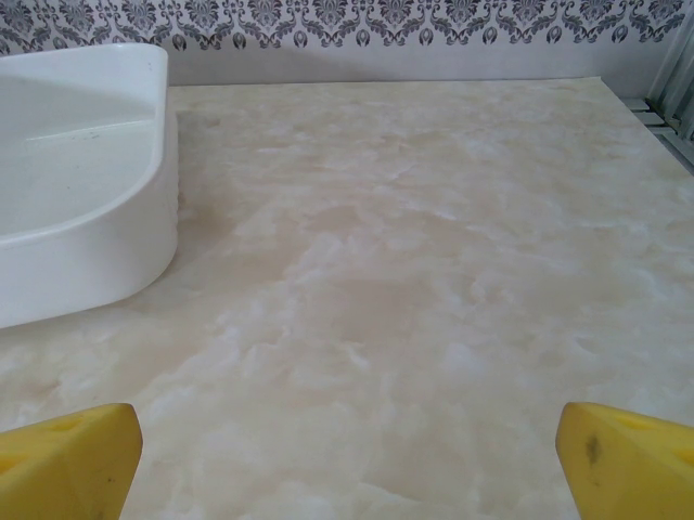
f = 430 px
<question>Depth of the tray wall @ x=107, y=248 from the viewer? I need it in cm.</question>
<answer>The tray wall @ x=107, y=248 sits about 19.7 cm away.</answer>
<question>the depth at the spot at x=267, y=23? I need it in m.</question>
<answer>I'd say 0.398 m.</answer>
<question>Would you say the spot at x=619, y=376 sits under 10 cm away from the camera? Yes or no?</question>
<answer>No</answer>
